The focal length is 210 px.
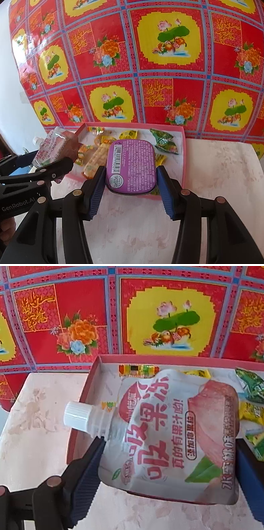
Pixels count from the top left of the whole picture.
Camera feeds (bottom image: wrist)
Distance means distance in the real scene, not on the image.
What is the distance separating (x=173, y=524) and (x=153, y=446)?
126 millimetres

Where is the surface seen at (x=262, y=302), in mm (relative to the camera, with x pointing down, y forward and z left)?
(-125, 206, -166)

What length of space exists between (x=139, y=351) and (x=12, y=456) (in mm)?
223

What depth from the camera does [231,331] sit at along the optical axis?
247mm

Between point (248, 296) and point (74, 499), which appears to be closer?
point (74, 499)

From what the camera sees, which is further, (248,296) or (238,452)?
(248,296)

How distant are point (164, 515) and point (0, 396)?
38.5 centimetres

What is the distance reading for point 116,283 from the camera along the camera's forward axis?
8.41 inches

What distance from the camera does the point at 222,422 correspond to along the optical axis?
0.100 metres

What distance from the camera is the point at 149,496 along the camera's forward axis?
90 millimetres

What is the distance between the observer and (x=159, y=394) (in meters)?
0.109

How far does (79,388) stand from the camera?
295 millimetres

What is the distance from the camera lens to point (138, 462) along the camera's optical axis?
0.303 ft

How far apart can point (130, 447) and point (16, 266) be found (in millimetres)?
254

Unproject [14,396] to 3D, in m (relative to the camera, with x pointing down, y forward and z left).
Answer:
(0.000, 0.368, 0.239)

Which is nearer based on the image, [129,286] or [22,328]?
[129,286]

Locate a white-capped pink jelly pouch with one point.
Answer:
(174,439)

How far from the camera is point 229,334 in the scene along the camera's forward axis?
0.250 meters
